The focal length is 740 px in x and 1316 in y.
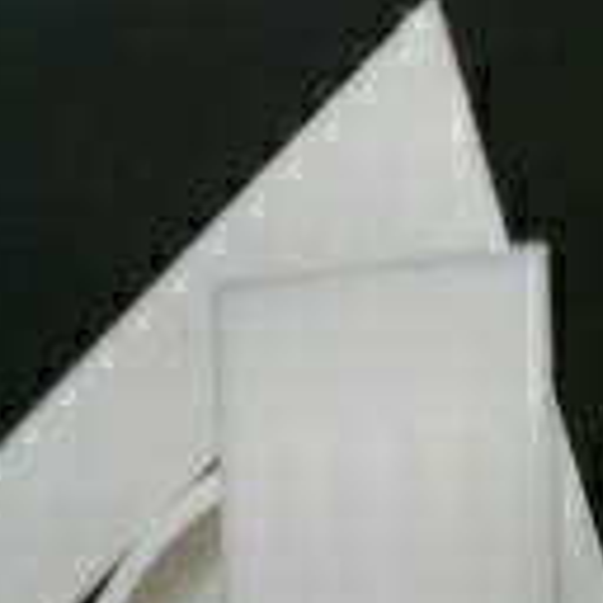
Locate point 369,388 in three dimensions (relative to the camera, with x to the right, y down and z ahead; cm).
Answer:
(0.8, 0.6, 8.4)

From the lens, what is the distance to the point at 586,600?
0.137 m

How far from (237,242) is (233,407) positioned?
0.050 meters

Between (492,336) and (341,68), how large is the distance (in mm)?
84

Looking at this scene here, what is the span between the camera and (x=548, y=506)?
0.274 feet

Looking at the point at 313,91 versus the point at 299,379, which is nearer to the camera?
the point at 299,379

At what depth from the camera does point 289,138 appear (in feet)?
0.530

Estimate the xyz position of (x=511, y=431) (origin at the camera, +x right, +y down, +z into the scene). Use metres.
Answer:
(0.024, 0.008, 0.083)

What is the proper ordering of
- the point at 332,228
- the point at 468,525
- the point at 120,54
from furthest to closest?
the point at 120,54 > the point at 332,228 > the point at 468,525

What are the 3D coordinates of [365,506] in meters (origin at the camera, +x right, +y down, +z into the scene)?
(0.007, 0.013, 0.084)

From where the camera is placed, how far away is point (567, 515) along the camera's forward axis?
0.447ft

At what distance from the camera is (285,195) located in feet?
0.437

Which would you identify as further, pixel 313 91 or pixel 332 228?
pixel 313 91

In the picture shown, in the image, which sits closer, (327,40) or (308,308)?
(308,308)

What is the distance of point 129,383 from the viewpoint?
0.441 feet

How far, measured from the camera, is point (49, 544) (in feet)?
0.446

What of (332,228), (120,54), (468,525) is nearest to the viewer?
(468,525)

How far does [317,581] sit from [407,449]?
13 mm

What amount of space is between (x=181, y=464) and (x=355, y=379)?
0.196 feet

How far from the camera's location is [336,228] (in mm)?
134

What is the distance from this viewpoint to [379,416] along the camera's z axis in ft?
0.275

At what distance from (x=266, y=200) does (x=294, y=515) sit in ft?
0.179
